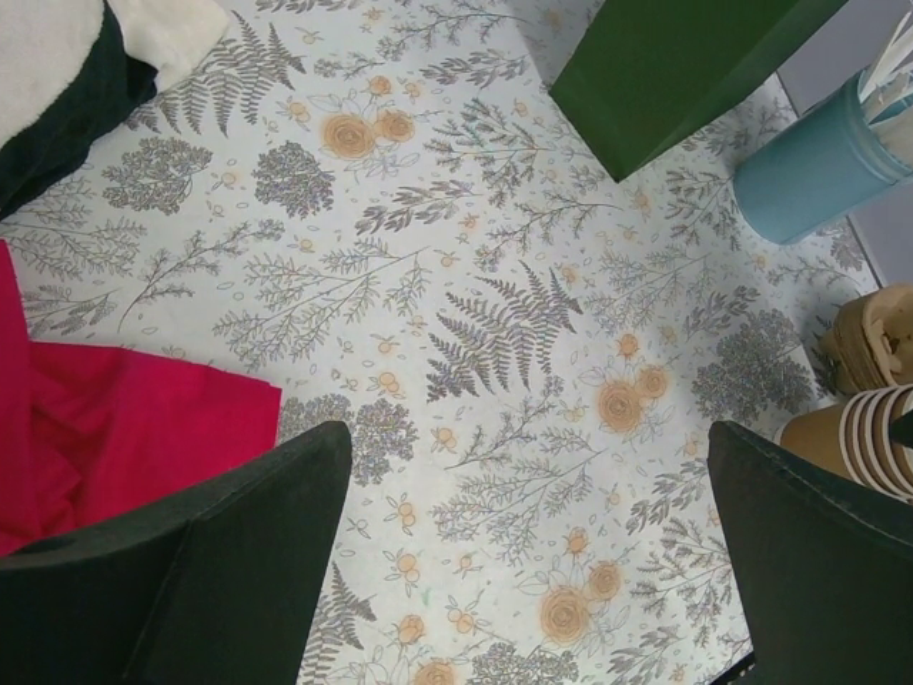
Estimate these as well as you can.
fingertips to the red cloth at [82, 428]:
34.6 centimetres
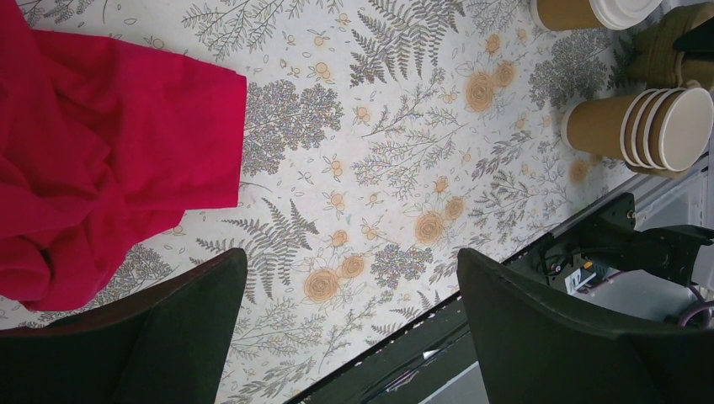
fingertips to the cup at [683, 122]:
42.9 centimetres
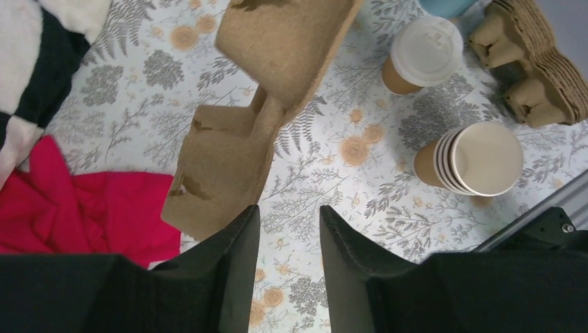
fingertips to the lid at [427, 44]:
33.4 centimetres
